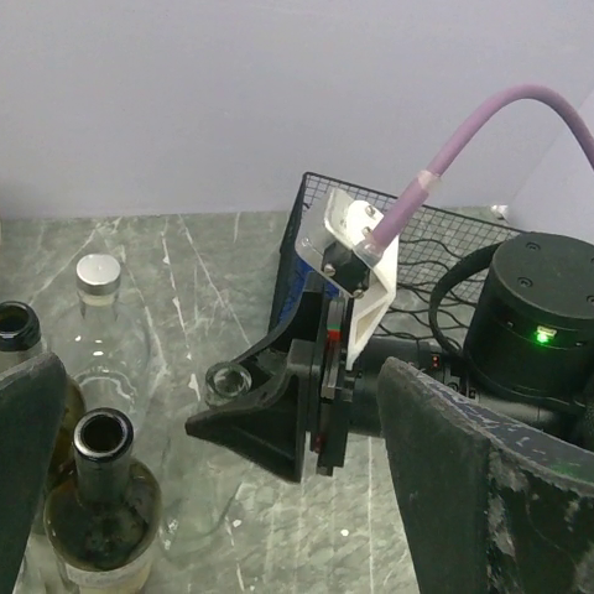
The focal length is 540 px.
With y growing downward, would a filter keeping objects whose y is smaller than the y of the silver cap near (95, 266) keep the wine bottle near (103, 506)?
No
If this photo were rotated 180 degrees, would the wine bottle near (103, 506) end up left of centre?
No
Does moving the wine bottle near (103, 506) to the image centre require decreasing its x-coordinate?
No
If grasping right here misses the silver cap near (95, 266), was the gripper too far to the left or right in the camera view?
Right
